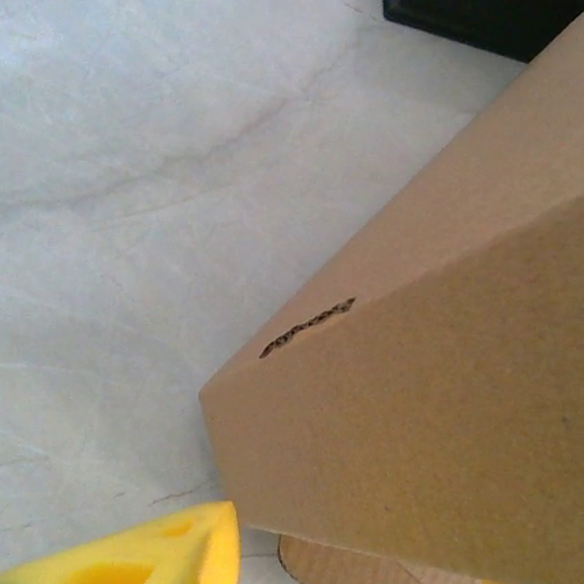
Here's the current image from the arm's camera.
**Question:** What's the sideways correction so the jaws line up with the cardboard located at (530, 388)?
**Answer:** Right 1.8 cm.

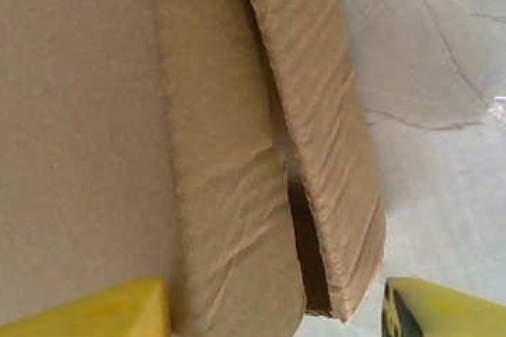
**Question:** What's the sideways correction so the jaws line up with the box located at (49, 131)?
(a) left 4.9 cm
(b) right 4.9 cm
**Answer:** (a) left 4.9 cm

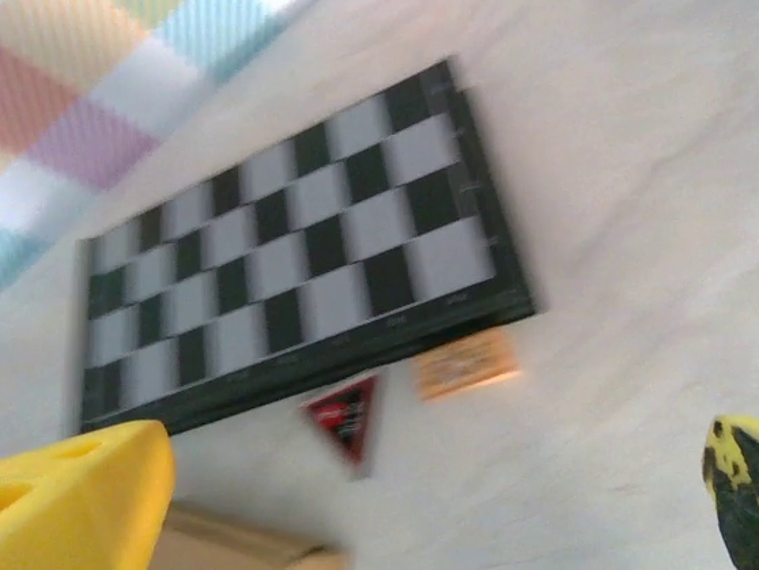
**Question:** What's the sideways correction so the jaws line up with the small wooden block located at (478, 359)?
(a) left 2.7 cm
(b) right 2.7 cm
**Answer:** (b) right 2.7 cm

